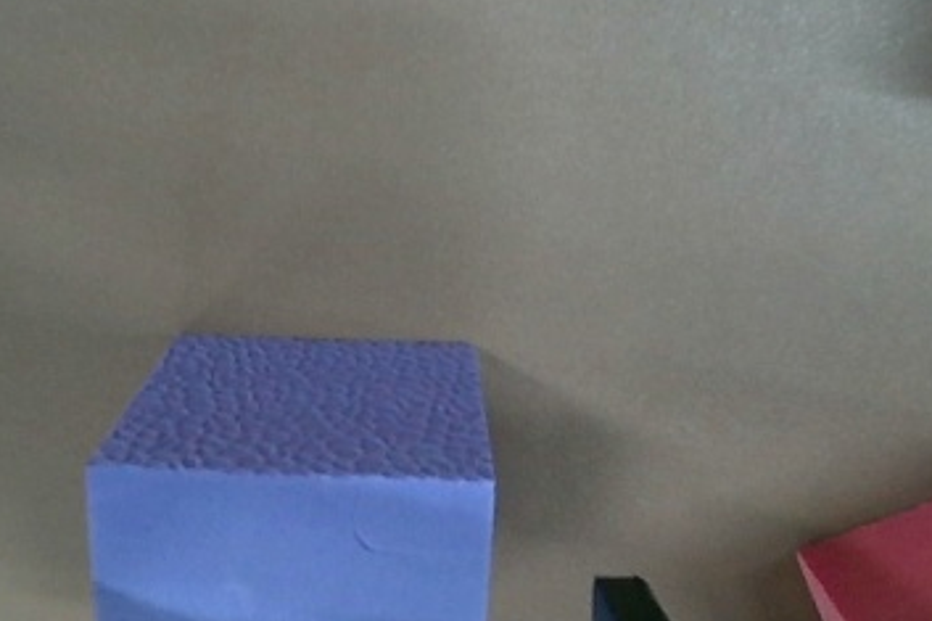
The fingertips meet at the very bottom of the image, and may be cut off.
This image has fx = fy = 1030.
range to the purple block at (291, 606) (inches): 6
